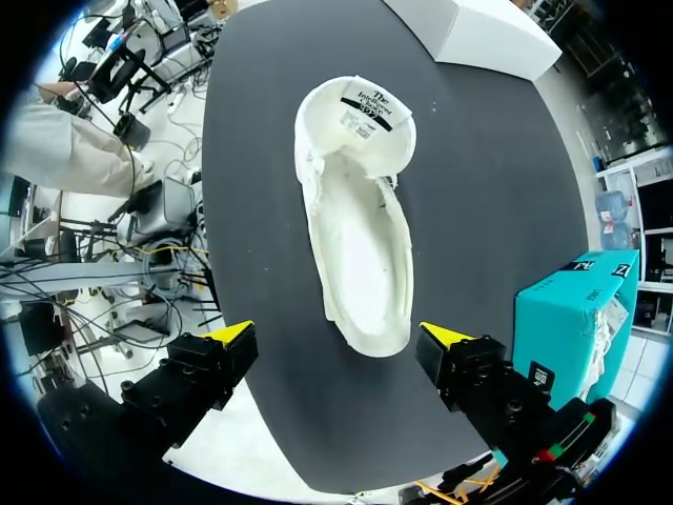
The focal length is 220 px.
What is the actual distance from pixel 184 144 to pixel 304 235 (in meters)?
1.396

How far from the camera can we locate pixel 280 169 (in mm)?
261

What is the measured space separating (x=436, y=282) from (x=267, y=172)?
0.253 meters

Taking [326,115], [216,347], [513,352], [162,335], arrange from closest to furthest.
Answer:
[216,347] < [326,115] < [513,352] < [162,335]

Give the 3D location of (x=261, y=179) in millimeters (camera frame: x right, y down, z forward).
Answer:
(-98, -87, 262)

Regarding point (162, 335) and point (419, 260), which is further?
point (162, 335)

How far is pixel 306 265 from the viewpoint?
0.844 feet

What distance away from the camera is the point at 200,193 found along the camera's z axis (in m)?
0.915

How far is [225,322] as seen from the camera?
0.261 meters

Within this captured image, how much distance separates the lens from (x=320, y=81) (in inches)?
10.38

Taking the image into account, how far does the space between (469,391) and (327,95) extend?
0.149 metres

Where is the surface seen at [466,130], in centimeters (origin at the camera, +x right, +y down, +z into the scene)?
(18.9, -17.3, 25.6)

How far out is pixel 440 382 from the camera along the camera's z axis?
0.260ft

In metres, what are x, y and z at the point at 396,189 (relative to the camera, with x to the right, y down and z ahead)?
(0.071, -0.070, 0.256)

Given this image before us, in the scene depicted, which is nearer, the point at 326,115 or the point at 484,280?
the point at 326,115

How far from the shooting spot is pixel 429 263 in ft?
0.831

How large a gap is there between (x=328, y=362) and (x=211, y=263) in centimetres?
19.9

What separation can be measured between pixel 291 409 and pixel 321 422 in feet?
0.157

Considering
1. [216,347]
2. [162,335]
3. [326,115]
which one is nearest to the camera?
[216,347]

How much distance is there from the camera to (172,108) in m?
1.042

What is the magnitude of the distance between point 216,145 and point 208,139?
2.3 cm

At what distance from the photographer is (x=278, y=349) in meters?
0.257
